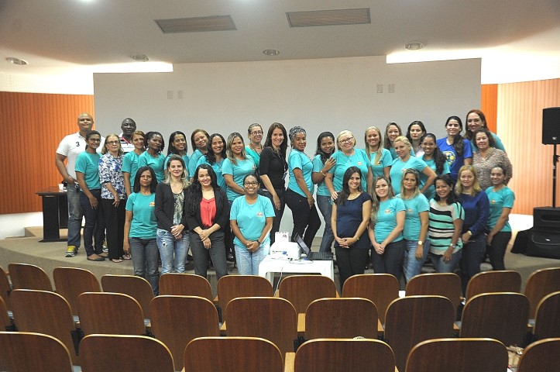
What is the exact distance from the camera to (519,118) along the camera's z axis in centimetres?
814

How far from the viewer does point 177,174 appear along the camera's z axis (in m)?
4.51

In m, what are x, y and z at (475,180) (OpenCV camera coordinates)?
(1.80, -0.05, 4.32)

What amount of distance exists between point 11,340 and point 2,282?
1931mm

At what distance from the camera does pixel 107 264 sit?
5.16 metres

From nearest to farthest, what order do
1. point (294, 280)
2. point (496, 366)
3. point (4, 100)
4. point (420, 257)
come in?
1. point (496, 366)
2. point (294, 280)
3. point (420, 257)
4. point (4, 100)

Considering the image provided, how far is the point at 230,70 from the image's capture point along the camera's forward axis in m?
7.54

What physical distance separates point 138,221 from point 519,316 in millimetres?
3337

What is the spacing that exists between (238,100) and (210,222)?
3.54 metres

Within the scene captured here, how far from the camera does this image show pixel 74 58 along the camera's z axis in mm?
7266

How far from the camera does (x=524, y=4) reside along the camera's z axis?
16.6 ft

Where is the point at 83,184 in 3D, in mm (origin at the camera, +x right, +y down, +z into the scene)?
(-2184, -13, 5234)

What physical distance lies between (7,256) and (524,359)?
20.0ft

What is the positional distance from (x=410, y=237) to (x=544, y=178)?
496 centimetres

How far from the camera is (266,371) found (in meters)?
1.93

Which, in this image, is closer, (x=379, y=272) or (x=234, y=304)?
(x=234, y=304)

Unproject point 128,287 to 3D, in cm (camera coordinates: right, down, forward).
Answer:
(-107, 72, 333)

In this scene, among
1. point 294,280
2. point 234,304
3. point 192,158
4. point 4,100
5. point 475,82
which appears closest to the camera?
point 234,304

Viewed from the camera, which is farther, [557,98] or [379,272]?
[557,98]

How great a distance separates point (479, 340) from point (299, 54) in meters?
5.83

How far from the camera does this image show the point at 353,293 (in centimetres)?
321

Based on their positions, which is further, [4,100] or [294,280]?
[4,100]

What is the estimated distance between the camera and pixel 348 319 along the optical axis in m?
2.62
